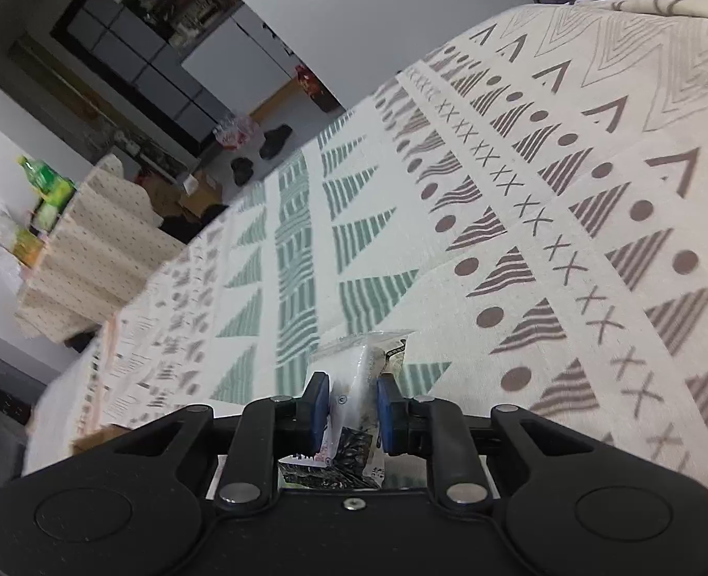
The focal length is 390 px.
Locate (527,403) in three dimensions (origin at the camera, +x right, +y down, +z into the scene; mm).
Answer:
(93, 62, 187)

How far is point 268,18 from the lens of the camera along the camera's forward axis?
1.106 meters

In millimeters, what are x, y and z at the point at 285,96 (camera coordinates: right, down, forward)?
(-474, -1321, 2423)

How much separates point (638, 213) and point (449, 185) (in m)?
0.164

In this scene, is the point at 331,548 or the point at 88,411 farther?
the point at 88,411

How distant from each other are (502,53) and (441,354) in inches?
13.43

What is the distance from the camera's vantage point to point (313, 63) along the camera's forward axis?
4.162 ft

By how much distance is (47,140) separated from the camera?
4.459 ft

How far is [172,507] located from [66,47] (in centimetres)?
378.0

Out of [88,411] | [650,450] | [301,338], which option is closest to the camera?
[650,450]

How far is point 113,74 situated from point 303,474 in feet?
11.820

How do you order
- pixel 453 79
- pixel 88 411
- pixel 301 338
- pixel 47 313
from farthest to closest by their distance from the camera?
pixel 47 313 → pixel 88 411 → pixel 453 79 → pixel 301 338

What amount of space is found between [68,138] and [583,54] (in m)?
3.318

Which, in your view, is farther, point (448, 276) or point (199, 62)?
point (199, 62)

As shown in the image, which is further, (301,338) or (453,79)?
(453,79)

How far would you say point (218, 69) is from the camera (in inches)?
87.56

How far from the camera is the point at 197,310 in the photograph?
519 mm

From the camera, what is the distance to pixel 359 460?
0.401ft

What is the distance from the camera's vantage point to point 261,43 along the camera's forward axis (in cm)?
214.3

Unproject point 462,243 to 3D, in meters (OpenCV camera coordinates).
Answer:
(0.080, -0.033, 0.277)

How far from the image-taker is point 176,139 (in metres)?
3.049

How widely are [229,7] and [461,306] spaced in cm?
287.9

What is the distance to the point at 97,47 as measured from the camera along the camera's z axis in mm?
2218
